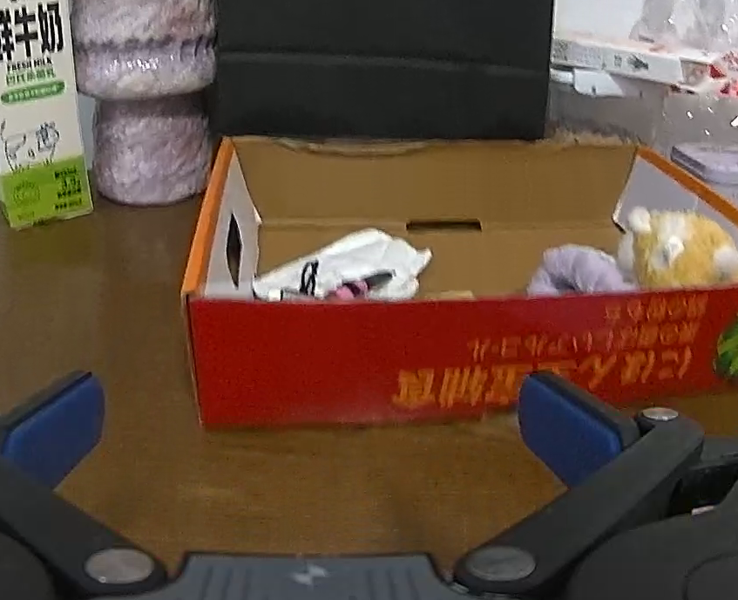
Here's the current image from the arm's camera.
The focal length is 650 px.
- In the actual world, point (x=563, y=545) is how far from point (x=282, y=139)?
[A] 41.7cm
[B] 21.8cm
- A
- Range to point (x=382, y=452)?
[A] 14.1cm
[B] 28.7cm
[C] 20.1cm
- B
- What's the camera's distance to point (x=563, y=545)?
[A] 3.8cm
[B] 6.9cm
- B
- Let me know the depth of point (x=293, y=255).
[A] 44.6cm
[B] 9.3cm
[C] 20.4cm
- A
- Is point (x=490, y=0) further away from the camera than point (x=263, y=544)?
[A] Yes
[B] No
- A
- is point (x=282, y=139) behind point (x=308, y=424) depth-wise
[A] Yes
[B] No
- A
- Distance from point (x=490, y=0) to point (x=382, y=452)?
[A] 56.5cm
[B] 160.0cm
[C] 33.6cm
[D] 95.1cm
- C
